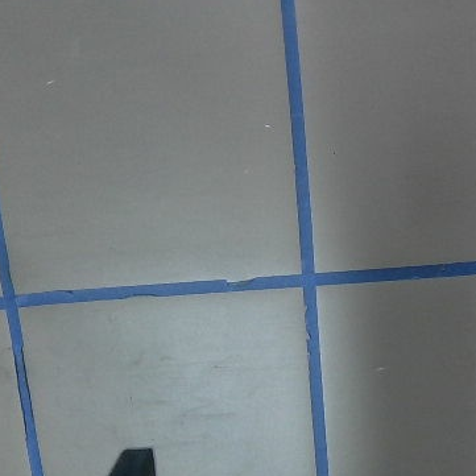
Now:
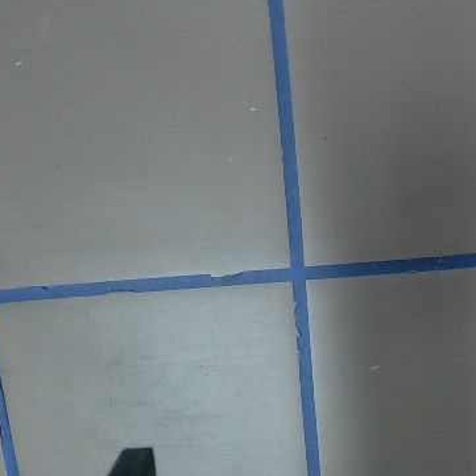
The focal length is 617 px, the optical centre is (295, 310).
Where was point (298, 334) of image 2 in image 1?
[309, 337]
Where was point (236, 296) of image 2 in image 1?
[250, 300]
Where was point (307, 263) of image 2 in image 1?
[318, 269]
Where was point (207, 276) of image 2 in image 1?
[223, 281]
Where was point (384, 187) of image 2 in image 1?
[390, 199]
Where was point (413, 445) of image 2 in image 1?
[417, 443]
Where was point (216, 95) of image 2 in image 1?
[234, 113]
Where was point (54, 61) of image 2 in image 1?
[84, 80]
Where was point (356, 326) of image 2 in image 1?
[363, 329]
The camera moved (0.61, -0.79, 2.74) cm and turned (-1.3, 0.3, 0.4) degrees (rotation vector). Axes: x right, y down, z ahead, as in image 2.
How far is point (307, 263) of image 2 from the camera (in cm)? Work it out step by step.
Match in image 1: (318, 269)
Lens distortion: small
With the camera's turn undone = (318, 269) rotated by (1.3, -0.3, -0.4) degrees = (314, 255)
Disparity in y = 255 - 263 = -8 px, too small to triangulate
Depth ≈ 43.9 cm
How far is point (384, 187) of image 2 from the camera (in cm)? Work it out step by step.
Match in image 1: (390, 199)
Lens distortion: small
With the camera's turn undone = (390, 199) rotated by (1.3, -0.3, -0.4) degrees = (386, 184)
Disparity in y = 184 - 187 = -3 px, too small to triangulate
Depth ≈ 42.5 cm
